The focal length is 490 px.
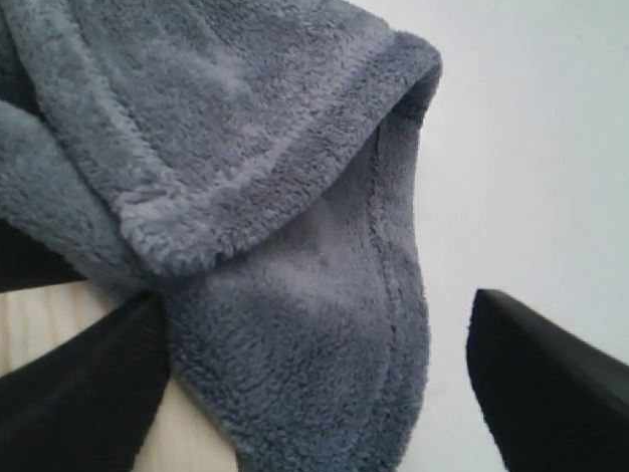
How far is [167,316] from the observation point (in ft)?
0.357

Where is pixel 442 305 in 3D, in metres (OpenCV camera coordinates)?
(0.056, 0.030, 0.216)

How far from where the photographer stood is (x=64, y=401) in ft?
0.228

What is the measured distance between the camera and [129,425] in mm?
91

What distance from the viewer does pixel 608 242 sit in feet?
0.771

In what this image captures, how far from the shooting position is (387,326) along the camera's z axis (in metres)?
0.157

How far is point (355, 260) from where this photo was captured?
0.159 meters

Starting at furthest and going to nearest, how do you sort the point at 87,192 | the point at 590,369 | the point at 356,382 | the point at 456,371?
the point at 456,371 → the point at 356,382 → the point at 87,192 → the point at 590,369

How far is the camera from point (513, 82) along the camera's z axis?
0.246 meters

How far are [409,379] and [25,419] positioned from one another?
0.378 feet

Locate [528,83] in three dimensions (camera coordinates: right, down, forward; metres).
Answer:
(0.107, -0.076, 0.247)

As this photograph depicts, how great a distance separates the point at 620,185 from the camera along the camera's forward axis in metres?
0.242

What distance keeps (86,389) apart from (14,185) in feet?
0.213

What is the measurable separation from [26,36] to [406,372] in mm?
139

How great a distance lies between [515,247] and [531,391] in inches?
6.03

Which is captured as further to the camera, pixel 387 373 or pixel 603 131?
pixel 603 131

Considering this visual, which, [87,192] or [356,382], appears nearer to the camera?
[87,192]

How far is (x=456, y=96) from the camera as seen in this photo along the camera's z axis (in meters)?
0.239

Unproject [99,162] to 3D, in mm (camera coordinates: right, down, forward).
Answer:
(-51, -18, 118)

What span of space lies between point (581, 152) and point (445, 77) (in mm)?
76

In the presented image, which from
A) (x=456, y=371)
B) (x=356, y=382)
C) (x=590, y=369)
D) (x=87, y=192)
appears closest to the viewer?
(x=590, y=369)

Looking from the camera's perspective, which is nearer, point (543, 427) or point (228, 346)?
point (543, 427)

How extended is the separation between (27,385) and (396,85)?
0.131 m
